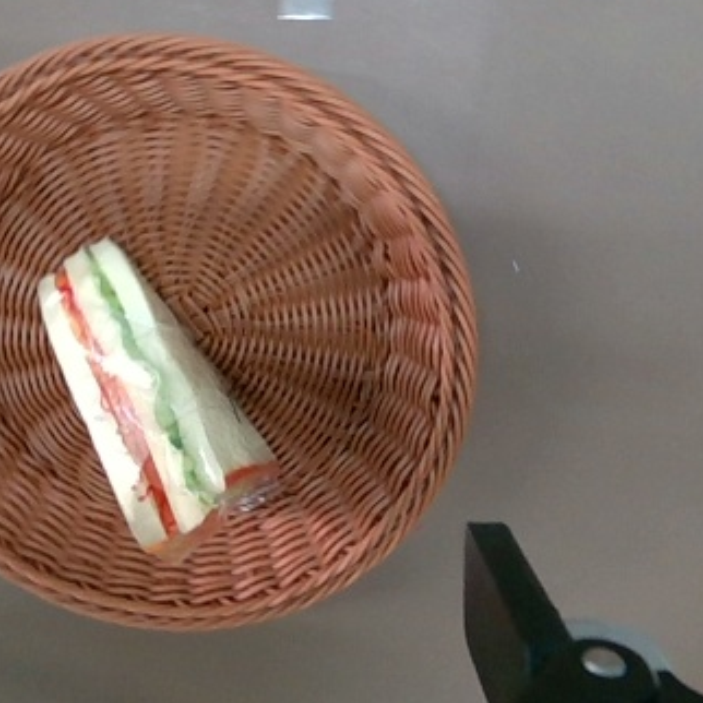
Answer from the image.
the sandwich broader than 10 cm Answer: no
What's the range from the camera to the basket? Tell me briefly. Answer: The camera is 41.6 cm from the basket.
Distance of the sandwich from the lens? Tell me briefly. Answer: Looks like 36.5 cm.
